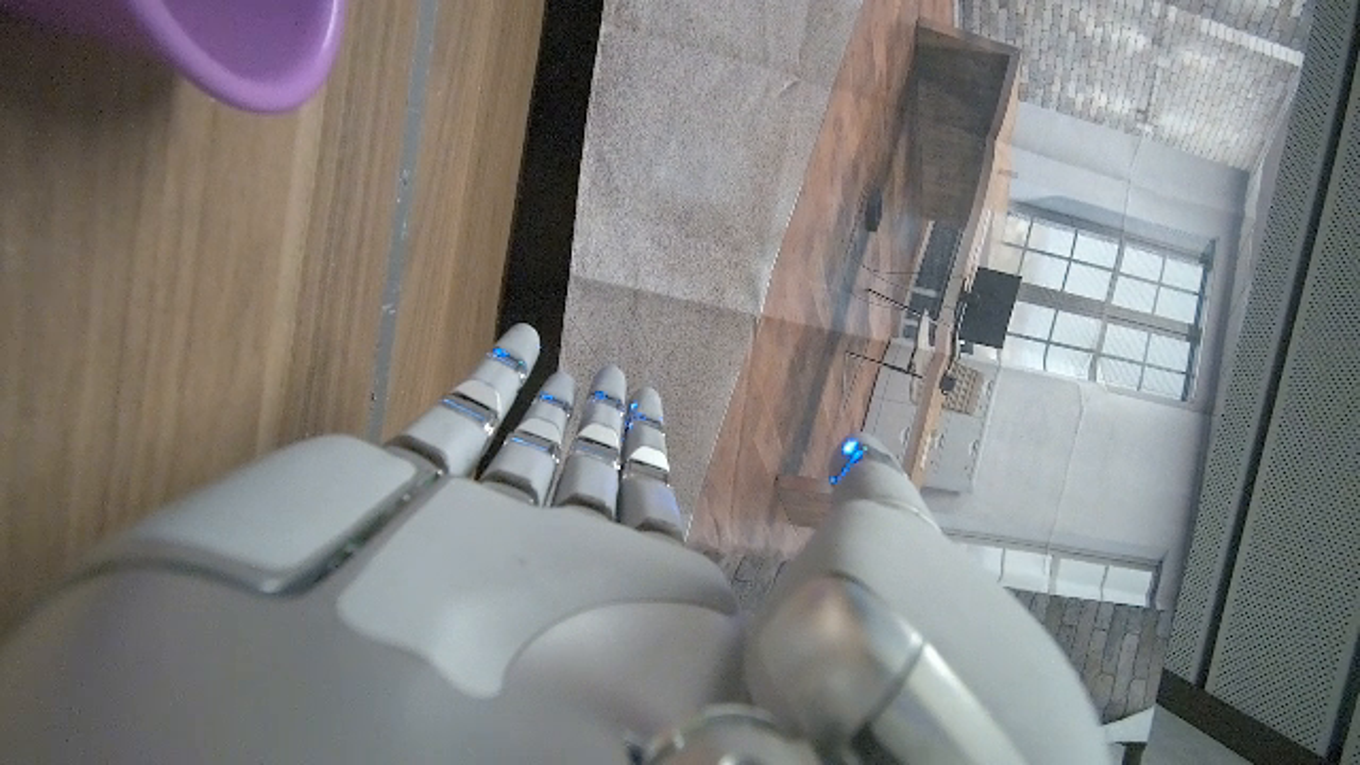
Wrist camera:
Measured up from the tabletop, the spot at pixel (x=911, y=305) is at 42.9 cm.
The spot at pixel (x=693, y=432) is 21.8 cm above the tabletop.
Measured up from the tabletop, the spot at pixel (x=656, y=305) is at 15.7 cm.
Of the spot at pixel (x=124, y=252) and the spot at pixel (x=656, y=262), the spot at pixel (x=124, y=252) is lower.
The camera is 11.7 cm above the tabletop.
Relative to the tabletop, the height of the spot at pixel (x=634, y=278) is 13.1 cm.
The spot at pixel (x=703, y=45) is 15.9 cm above the tabletop.
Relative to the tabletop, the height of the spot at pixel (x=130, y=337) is 0.0 cm.
